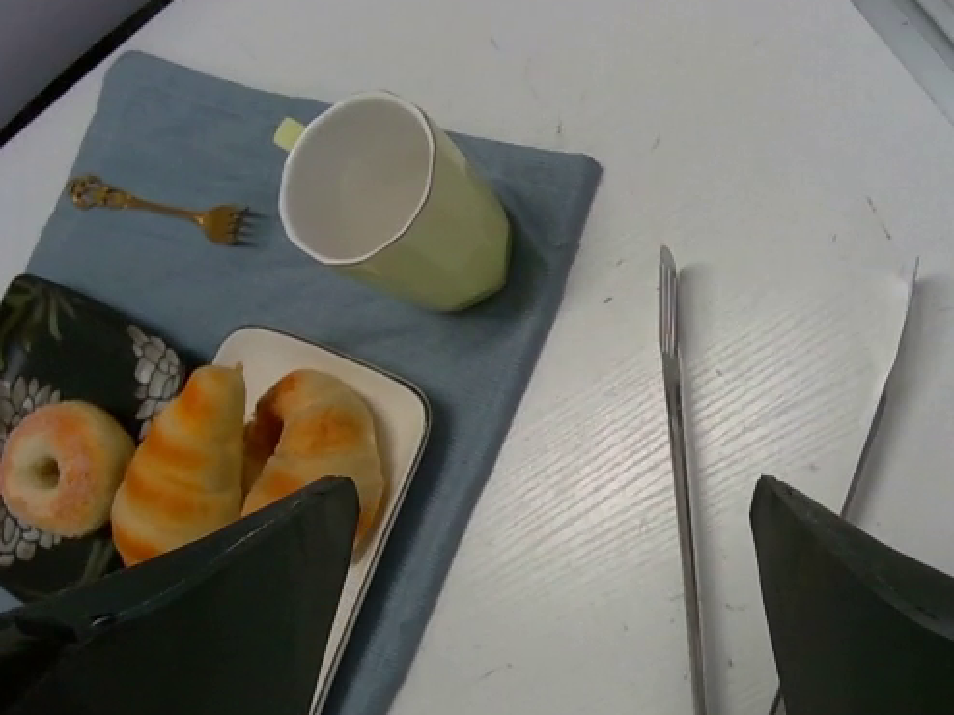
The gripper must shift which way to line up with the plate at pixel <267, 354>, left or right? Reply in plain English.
That's left.

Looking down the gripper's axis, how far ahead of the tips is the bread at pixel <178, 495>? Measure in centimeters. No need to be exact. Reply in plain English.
Still 13 cm.

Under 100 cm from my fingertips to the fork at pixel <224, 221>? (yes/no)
Yes.

